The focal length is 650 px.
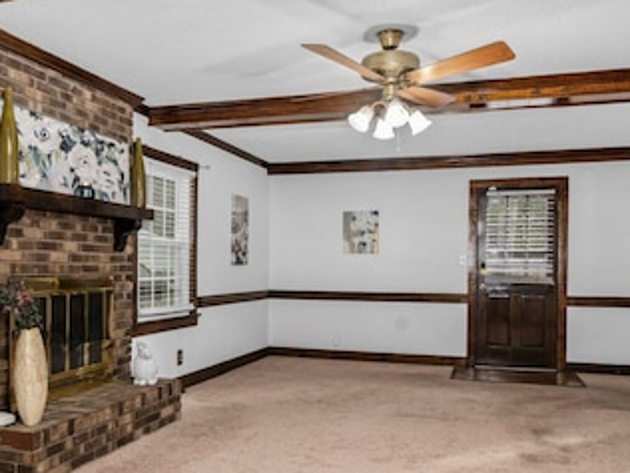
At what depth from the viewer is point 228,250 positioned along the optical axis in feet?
23.4

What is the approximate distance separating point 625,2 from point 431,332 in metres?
4.90

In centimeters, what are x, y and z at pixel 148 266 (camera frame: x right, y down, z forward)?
(-146, 27, 564)

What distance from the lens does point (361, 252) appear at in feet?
26.5

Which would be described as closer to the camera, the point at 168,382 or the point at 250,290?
the point at 168,382

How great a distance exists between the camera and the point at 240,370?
7.17m

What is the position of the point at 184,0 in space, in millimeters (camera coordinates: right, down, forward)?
(-666, -1183, 3372)

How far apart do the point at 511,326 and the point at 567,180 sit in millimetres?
1729

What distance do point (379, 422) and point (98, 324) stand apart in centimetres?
220

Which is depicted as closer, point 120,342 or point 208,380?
point 120,342

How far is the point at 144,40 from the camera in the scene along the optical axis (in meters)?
3.95

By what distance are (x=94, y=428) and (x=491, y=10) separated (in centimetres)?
321

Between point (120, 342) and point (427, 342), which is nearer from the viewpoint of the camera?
point (120, 342)

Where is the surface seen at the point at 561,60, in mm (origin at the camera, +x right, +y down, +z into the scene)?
(1573, -1115, 4377)

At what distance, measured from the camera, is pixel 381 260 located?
8.01m

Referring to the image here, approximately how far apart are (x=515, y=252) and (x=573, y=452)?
12.4ft

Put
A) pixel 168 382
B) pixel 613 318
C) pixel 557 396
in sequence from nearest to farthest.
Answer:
1. pixel 168 382
2. pixel 557 396
3. pixel 613 318

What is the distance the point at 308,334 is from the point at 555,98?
4412mm

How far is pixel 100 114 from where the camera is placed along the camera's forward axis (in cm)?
475

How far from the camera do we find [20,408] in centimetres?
343

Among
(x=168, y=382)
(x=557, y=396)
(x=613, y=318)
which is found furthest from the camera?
(x=613, y=318)

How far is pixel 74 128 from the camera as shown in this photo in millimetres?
4371

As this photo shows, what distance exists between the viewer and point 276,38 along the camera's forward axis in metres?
3.93
